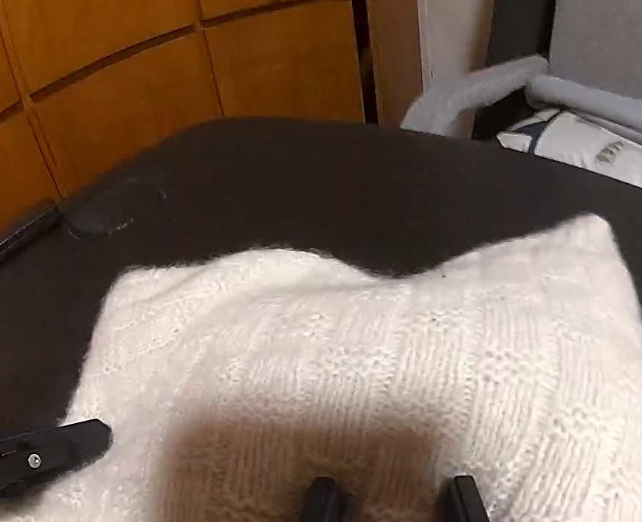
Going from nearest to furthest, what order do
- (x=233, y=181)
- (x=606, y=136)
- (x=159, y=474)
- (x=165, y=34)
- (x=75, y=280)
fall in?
(x=159, y=474)
(x=75, y=280)
(x=233, y=181)
(x=606, y=136)
(x=165, y=34)

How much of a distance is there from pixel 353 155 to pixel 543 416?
1.241 feet

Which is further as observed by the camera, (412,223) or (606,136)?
(606,136)

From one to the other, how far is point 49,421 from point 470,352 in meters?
0.248

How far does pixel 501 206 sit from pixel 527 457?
26.2cm

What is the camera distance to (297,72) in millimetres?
1066

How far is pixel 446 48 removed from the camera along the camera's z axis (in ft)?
4.416

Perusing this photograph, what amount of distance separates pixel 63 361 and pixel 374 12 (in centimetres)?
117.8

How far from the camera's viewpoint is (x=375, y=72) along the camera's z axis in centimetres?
119.2

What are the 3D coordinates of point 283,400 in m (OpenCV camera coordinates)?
(-0.011, 0.040, 0.128)

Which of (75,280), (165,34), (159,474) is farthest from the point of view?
(165,34)

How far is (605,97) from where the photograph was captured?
684 mm

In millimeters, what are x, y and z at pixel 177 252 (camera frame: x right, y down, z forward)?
(-117, -10, 360)

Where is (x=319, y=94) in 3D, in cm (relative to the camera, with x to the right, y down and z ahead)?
(-1.4, -43.4, 112.7)

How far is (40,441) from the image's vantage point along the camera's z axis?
0.129 meters

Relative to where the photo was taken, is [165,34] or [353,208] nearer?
[353,208]

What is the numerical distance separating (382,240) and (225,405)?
0.203 m

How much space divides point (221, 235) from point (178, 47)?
2.279 ft

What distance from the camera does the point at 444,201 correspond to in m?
0.346

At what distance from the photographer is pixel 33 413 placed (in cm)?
24.2

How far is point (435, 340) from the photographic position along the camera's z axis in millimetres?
133

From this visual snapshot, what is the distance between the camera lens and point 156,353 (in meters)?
0.166

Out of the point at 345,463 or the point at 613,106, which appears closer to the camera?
the point at 345,463
